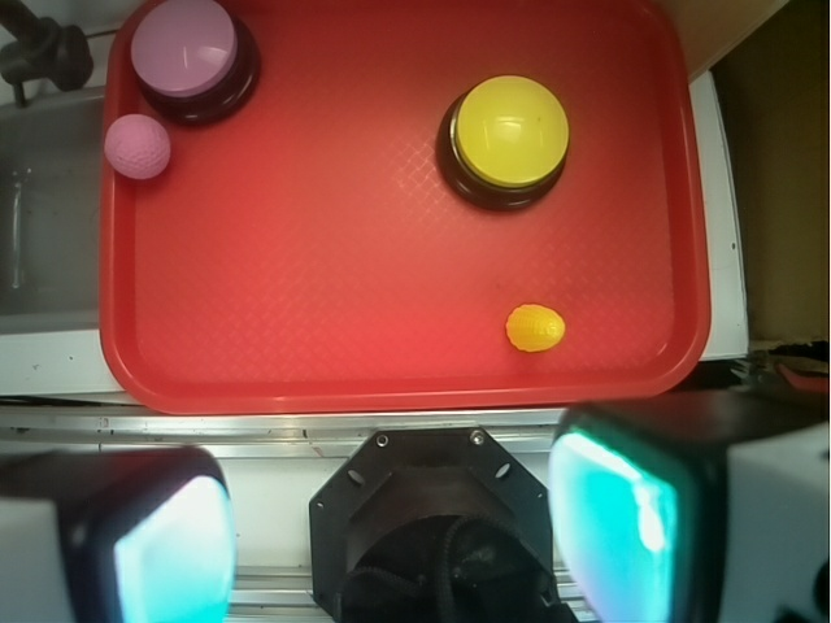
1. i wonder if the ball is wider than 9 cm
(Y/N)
N.
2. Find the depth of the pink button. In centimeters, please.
26.3
